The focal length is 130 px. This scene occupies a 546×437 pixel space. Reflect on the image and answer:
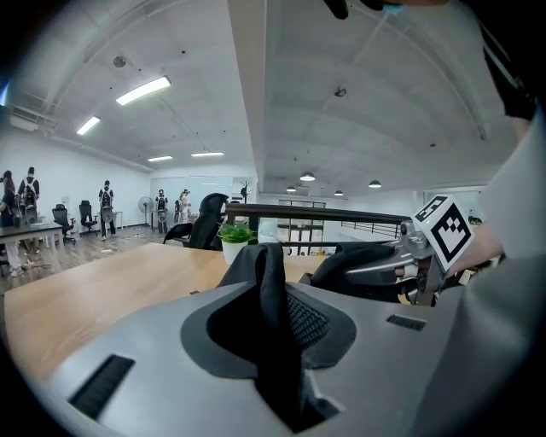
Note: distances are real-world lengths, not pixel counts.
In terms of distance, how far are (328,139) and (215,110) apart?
3.828 meters

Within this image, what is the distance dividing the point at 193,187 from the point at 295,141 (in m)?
4.716

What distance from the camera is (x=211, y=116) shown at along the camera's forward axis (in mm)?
3062

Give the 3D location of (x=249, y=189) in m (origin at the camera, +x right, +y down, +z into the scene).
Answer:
(-1.007, -1.249, 5.515)

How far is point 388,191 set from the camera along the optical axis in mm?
5461

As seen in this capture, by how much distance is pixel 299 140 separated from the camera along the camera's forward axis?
14.186 feet

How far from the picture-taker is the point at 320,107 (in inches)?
102.73

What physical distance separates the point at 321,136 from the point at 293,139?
3.367ft

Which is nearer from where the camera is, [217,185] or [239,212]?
[239,212]

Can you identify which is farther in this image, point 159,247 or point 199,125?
point 199,125

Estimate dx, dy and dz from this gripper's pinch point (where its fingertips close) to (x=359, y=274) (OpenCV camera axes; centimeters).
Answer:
(11.8, 2.8, 4.7)

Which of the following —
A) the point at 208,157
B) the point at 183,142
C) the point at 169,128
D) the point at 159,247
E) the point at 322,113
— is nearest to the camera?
the point at 159,247

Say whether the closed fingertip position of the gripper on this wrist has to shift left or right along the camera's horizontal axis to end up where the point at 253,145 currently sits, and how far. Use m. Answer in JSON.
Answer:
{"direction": "left", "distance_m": 0.359}

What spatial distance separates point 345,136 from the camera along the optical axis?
3.694 metres

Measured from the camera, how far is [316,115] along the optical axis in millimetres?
2958

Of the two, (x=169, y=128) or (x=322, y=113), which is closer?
(x=322, y=113)

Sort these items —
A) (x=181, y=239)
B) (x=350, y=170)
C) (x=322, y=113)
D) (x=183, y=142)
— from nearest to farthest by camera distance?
(x=181, y=239) < (x=322, y=113) < (x=183, y=142) < (x=350, y=170)

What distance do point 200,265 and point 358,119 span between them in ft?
15.297

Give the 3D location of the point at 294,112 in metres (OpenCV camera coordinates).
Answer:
(0.613, -2.935, 2.937)

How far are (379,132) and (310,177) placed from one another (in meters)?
2.846

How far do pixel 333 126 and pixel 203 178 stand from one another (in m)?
5.444

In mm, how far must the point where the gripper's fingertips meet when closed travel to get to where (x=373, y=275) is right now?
138

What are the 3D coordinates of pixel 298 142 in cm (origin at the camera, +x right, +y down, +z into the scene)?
(97.5, -290.6, 443.3)

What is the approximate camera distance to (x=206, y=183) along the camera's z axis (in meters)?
5.218

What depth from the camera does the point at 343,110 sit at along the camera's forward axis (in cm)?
255.6

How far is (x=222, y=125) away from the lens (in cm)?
360.1

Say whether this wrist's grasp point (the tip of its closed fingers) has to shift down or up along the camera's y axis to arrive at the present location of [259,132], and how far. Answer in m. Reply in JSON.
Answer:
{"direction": "up", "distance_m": 1.412}
